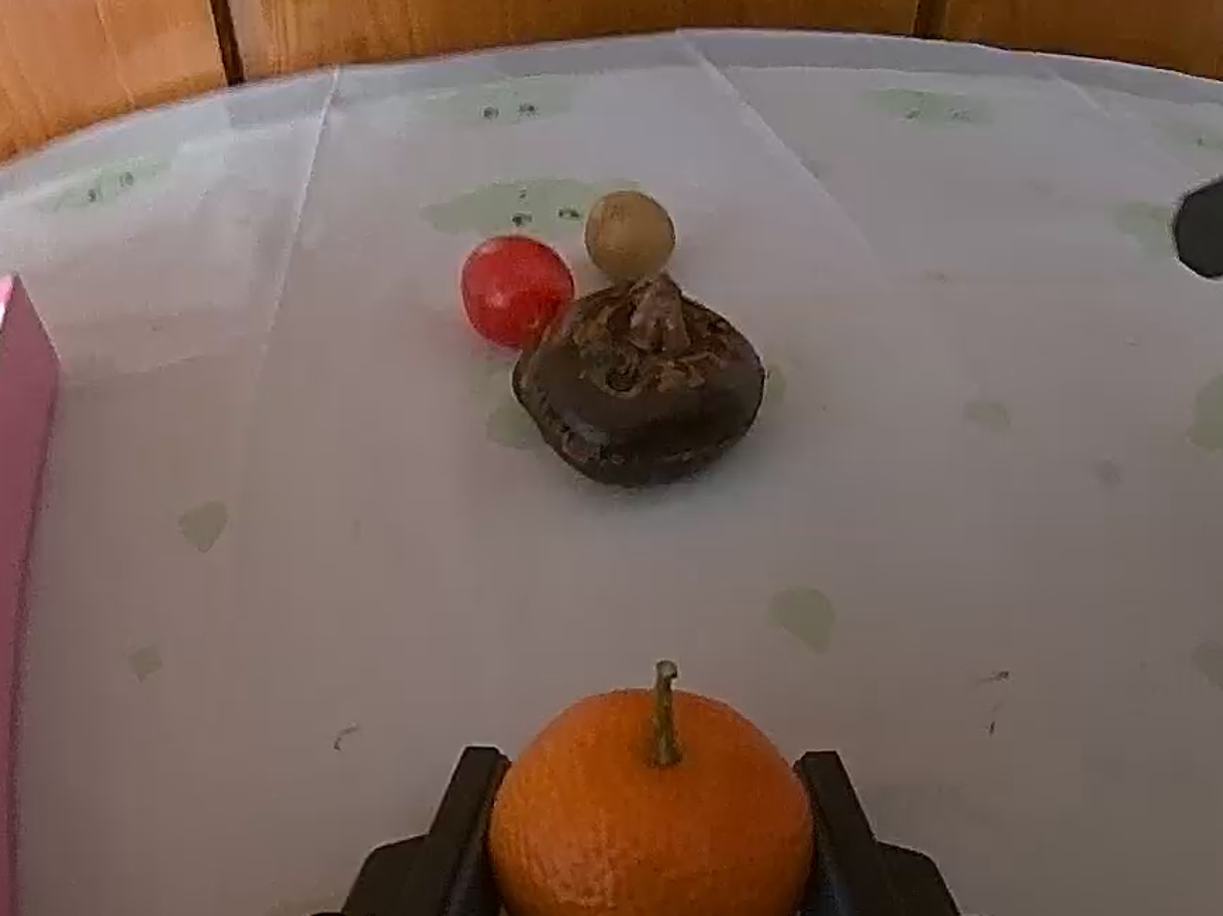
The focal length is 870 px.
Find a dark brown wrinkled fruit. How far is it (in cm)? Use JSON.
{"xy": [641, 384], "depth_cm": 15.8}
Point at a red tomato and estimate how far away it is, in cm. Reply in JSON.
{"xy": [515, 289], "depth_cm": 18.8}
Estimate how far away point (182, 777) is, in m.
0.122
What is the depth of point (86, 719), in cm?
12.7
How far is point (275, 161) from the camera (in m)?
0.280
